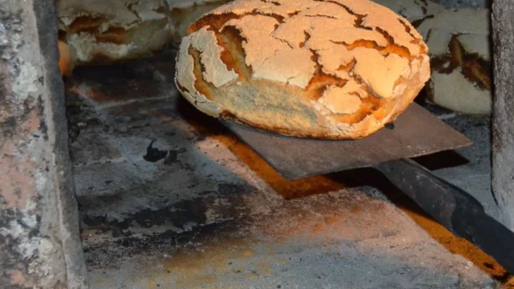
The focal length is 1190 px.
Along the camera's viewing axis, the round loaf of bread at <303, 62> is 1.31 meters out.
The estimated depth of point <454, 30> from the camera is 1.83 meters.
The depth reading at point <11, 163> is 1.02 meters.
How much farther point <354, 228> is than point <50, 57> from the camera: 0.45 meters.
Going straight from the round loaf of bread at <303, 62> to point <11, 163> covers 0.40 meters.
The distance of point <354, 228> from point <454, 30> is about 0.48 meters.
